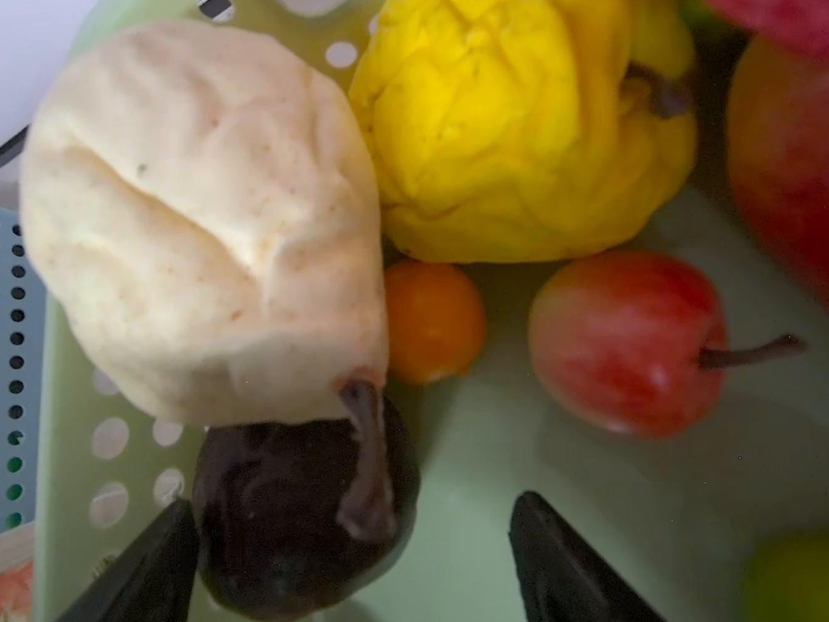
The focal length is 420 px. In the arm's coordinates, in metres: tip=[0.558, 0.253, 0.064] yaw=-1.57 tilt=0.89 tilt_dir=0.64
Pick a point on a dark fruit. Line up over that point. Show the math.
Dark fruit: at (285, 560)
Where the gripper would land: (348, 518)
Gap right in the picture: about -0.004 m
Gap up in the picture: about -0.005 m
Picture right, in the arm's axes = (cos(yaw), sin(yaw)) = (cos(-1.57), sin(-1.57)) = (0.001, -1.000)
Picture up, in the arm's axes = (-sin(yaw), cos(yaw)) = (1.000, 0.001)
Move = gap right * picture right + gap up * picture up = -0.004 * (0.001, -1.000) + (-0.005) * (1.000, 0.001) = (-0.005, 0.004) m
Goal = tip + move = (0.558, 0.253) + (-0.005, 0.004) = (0.553, 0.257) m
Length of the move = sqrt((-0.005)^2 + 0.004^2) = 0.006 m
Lined up to begin with (within 0.02 m)? 0.006 < 0.02, so yes
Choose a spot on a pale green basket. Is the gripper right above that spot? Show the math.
Pale green basket: at (820, 446)
Where the gripper would land: (348, 518)
Gap right in the picture: about 0.085 m
Gap up in the picture: about 0.017 m
Picture right, in the arm's axes = (cos(yaw), sin(yaw)) = (cos(-1.57), sin(-1.57)) = (0.001, -1.000)
Picture up, in the arm's axes = (-sin(yaw), cos(yaw)) = (1.000, 0.001)
Move = gap right * picture right + gap up * picture up = 0.085 * (0.001, -1.000) + 0.017 * (1.000, 0.001) = (0.017, -0.085) m
Goal = tip + move = (0.558, 0.253) + (0.017, -0.085) = (0.575, 0.168) m
Length of the move = sqrt(0.017^2 + (-0.085)^2) = 0.087 m
Lined up (within 0.02 m)? 0.087 >= 0.02, so no
